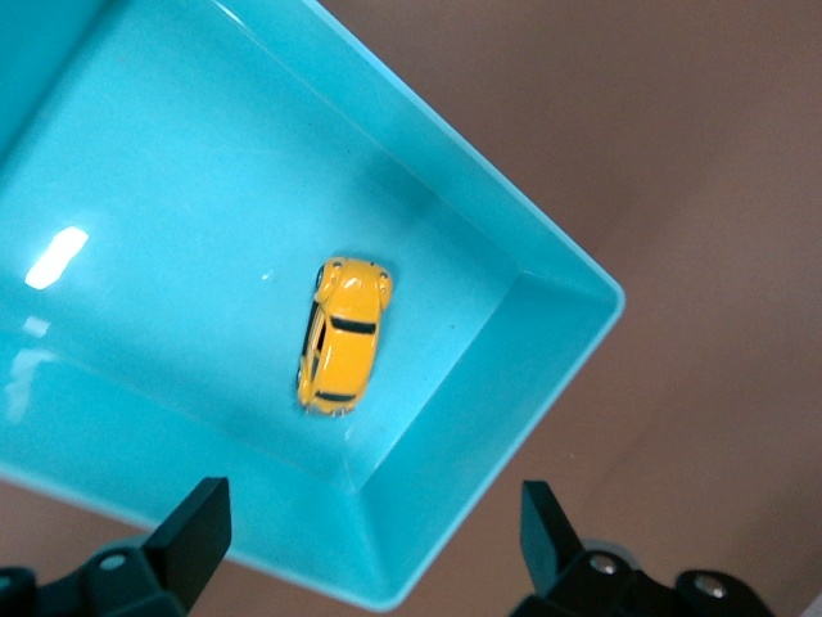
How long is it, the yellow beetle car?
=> 110 mm
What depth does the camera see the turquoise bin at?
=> 295 mm
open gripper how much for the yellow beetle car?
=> 47 mm
